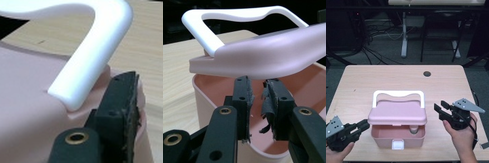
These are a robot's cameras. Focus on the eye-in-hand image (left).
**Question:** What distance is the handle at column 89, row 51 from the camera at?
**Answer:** That's 14.7 cm.

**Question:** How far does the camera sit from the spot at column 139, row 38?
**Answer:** The depth is 50.5 cm.

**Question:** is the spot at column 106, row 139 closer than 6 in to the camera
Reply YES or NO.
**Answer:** YES

